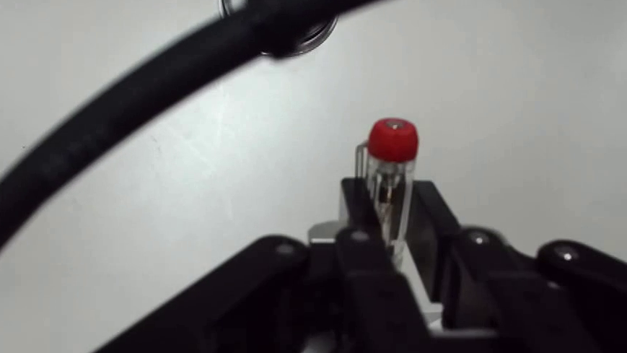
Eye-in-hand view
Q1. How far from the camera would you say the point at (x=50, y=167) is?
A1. Approximately 77 mm.

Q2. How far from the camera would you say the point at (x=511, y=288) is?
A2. Approximately 103 mm.

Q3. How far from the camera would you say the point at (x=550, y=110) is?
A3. Approximately 374 mm.

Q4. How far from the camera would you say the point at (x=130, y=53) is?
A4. Approximately 354 mm.

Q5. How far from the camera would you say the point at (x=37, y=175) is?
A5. Approximately 77 mm.

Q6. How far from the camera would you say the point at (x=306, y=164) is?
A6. Approximately 348 mm.

